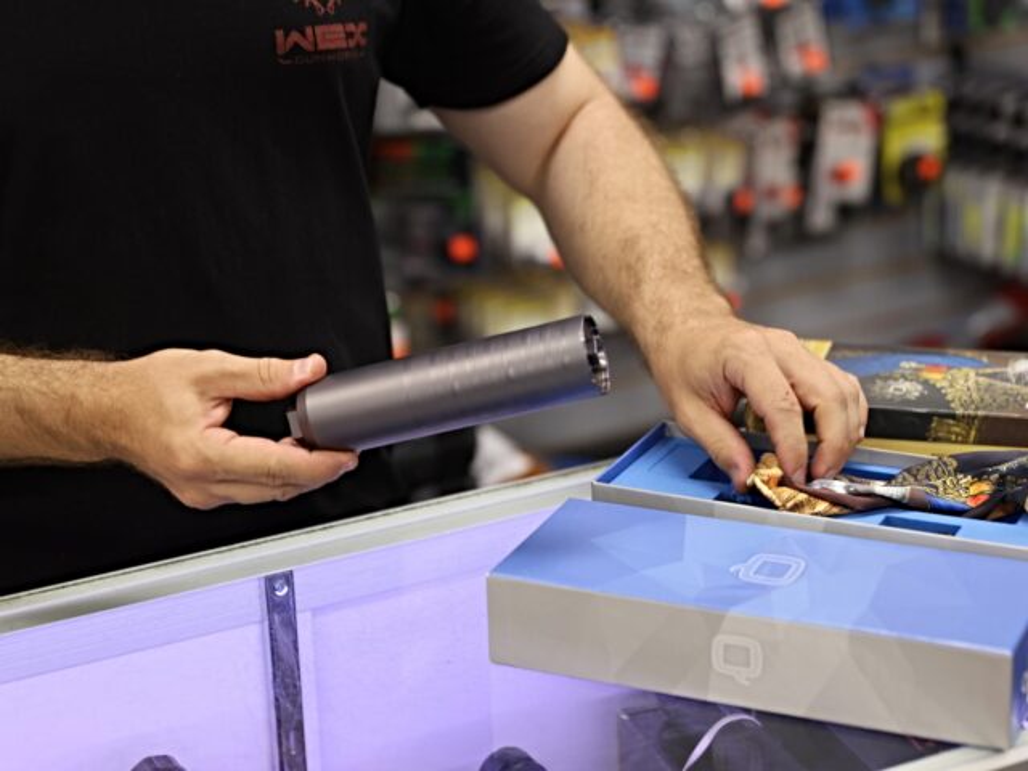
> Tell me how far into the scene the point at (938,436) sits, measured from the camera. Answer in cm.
That's 155.7 centimeters.
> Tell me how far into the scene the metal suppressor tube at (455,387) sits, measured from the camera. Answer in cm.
That's 139.3 centimeters.
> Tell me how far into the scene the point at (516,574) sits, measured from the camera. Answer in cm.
That's 138.4 centimeters.
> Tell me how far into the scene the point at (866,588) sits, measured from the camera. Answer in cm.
That's 134.4 centimeters.
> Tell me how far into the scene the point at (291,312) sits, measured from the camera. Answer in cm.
That's 181.2 centimeters.
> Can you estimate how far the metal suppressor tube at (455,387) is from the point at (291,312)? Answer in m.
approx 0.446 meters
